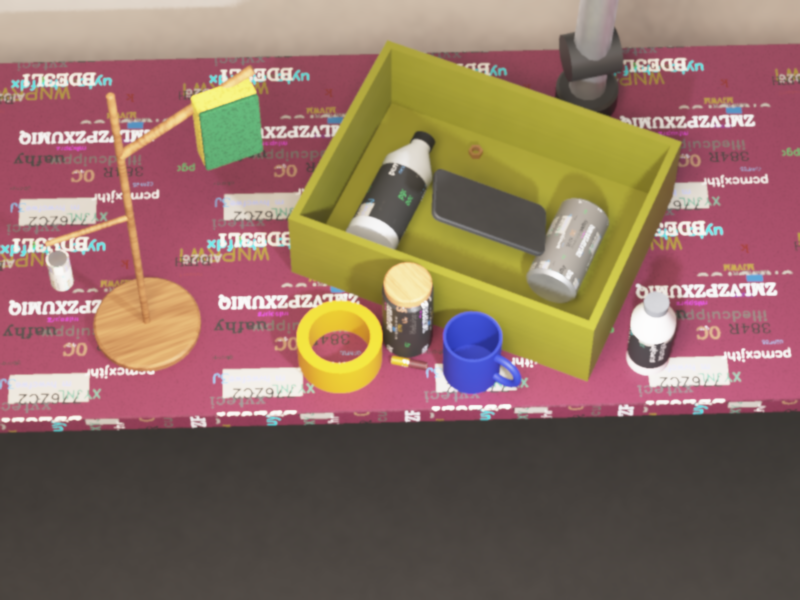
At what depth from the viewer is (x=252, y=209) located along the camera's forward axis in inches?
127.66

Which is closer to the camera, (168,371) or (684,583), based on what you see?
(168,371)

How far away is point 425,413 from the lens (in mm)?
3093

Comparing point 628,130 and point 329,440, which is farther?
point 329,440

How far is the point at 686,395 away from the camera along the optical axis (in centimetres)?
309.6

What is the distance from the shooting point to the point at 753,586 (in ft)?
12.781

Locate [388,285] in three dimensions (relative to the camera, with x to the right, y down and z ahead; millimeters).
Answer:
(-14, -17, 3025)

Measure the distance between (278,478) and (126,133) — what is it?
86.7 cm

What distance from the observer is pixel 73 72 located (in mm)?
3359

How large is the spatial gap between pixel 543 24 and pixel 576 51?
15.45 inches

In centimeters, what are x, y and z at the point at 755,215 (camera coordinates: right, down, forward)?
(45.4, -10.8, 323.7)

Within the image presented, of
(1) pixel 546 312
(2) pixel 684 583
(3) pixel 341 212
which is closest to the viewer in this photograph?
(1) pixel 546 312

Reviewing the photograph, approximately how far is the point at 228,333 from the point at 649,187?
0.571 metres

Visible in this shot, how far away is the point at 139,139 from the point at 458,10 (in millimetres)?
856

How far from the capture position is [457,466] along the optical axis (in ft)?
13.147

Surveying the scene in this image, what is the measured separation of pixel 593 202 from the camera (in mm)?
3244

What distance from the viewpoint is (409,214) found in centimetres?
318.3
